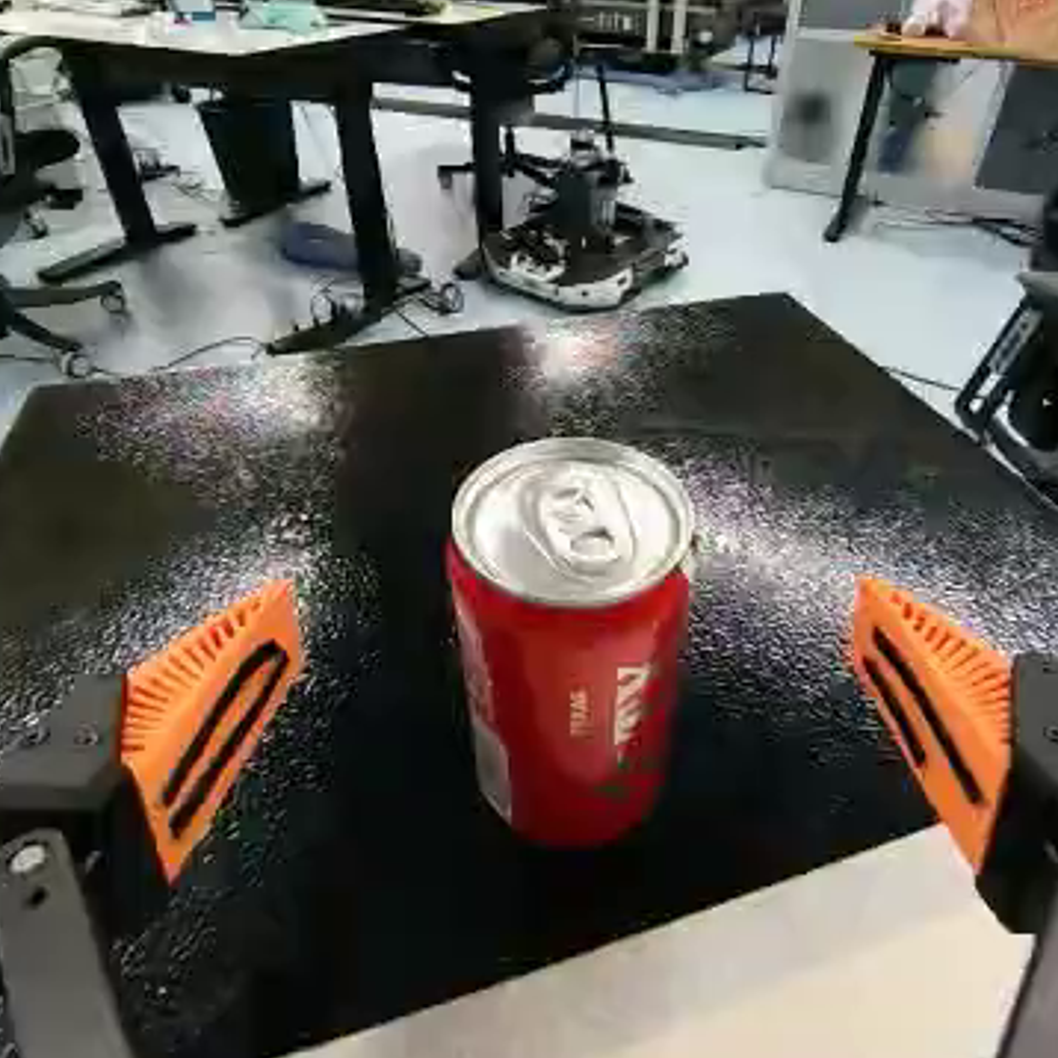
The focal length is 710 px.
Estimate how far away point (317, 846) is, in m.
0.194
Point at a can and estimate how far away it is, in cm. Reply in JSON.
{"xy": [568, 548], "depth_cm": 15.0}
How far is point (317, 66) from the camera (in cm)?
155.1
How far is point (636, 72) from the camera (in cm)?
543.0
